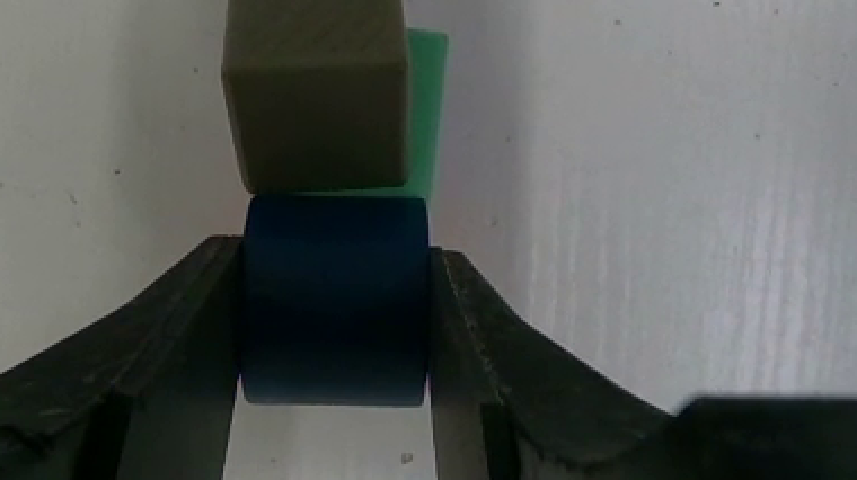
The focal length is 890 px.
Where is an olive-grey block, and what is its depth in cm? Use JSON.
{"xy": [314, 50], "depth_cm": 13.8}
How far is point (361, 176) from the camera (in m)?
0.152
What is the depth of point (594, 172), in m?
0.202
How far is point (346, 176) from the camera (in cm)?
15.2
